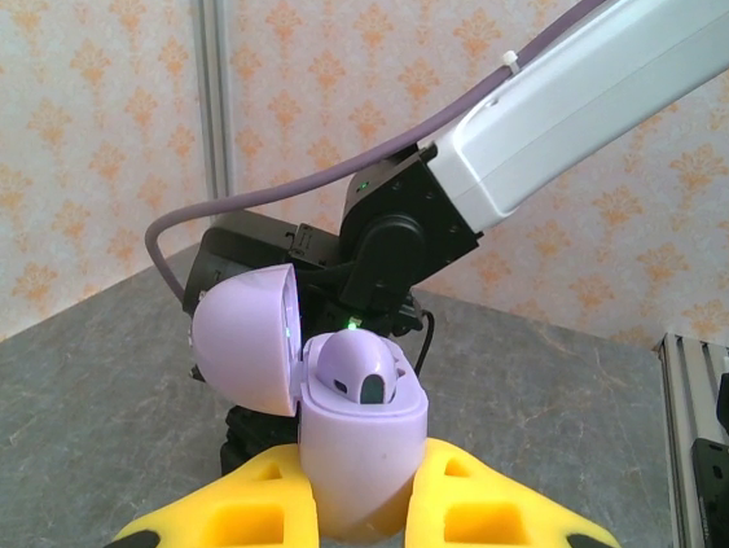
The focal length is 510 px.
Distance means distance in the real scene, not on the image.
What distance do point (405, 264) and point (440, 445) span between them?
0.178 metres

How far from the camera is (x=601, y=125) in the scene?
0.800 ft

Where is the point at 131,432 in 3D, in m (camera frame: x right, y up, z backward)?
(-0.219, -0.149, -0.468)

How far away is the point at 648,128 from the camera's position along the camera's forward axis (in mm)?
606

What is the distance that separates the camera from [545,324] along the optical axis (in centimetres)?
68.6

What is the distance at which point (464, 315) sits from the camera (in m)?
0.695

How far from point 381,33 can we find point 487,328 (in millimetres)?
420

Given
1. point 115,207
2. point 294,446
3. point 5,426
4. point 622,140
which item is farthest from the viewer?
point 115,207

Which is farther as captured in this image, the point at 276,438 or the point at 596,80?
the point at 276,438

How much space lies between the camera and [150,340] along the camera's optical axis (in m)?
0.600

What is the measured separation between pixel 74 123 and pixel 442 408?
1.859 feet

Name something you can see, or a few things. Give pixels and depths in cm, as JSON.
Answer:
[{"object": "lilac charging case", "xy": [358, 435], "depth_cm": 7.1}]

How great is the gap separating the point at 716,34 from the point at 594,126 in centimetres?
5.8

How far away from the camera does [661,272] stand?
0.660m

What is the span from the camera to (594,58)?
232mm

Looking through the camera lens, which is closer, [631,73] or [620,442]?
[631,73]

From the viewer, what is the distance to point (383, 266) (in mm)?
258

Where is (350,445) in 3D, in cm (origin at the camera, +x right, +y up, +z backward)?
(-0.2, -2.4, -7.1)
